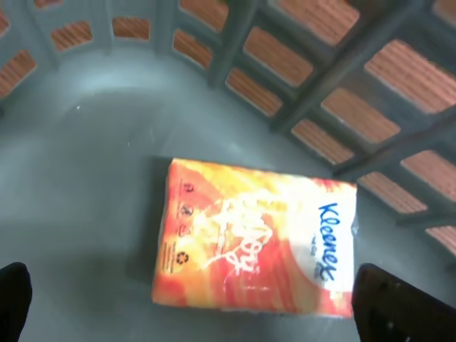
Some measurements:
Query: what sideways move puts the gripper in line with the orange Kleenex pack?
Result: 0.025 metres right
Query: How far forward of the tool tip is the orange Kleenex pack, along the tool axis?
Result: 0.013 metres
